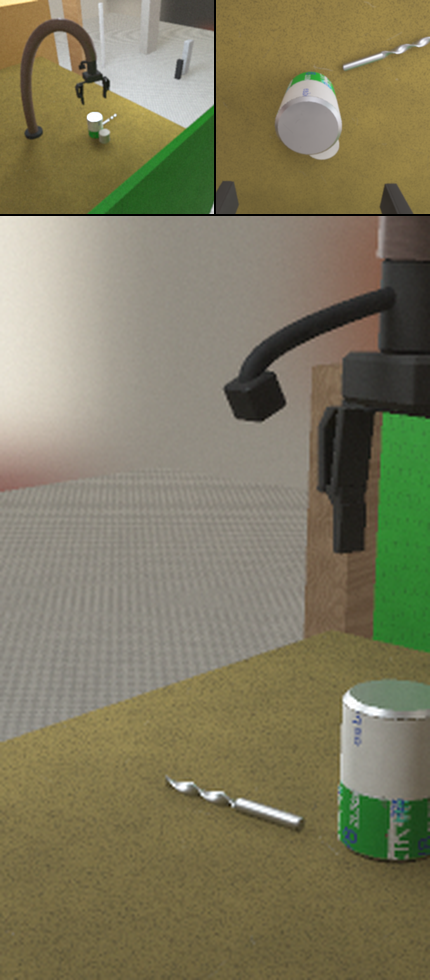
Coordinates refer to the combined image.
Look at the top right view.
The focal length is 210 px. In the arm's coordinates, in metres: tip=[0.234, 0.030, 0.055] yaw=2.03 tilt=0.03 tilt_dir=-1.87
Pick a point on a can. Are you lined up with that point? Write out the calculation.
Can: pixel (308, 115)
Going straight down, the gripper lands at: (311, 129)
Gap right in the image ~ -0.003 m
Gap up in the image ~ 0.017 m
Image right, in the arm's axes = (cos(yaw), sin(yaw)) = (cos(2.03), sin(2.03)) = (-0.443, 0.896)
Image up, in the arm's axes = (-sin(yaw), cos(yaw)) = (-0.896, -0.443)
Move = gap right * image right + gap up * image up = -0.003 * (-0.443, 0.896) + 0.017 * (-0.896, -0.443) = (-0.014, -0.010) m
New position = tip + move = (0.234, 0.030) + (-0.014, -0.010) = (0.220, 0.020) m
Distance to move = sqrt((-0.014)**2 + (-0.010)**2) = 0.017 m
Lined up (within 0.02 m)? 0.017 < 0.02, so yes
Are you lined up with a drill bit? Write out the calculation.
Drill bit: pixel (386, 53)
Going straight down, the gripper lands at: (311, 129)
Gap right in the image ~ 0.100 m
Gap up in the image ~ 0.063 m
Image right, in the arm's axes = (cos(yaw), sin(yaw)) = (cos(2.03), sin(2.03)) = (-0.443, 0.896)
Image up, in the arm's axes = (-sin(yaw), cos(yaw)) = (-0.896, -0.443)
Move = gap right * image right + gap up * image up = 0.100 * (-0.443, 0.896) + 0.063 * (-0.896, -0.443) = (-0.101, 0.062) m
New position = tip + move = (0.234, 0.030) + (-0.101, 0.062) = (0.133, 0.092) m
Distance to move = sqrt((-0.101)**2 + 0.062**2) = 0.119 m
Lined up (within 0.02 m)? 0.119 >= 0.02, so no
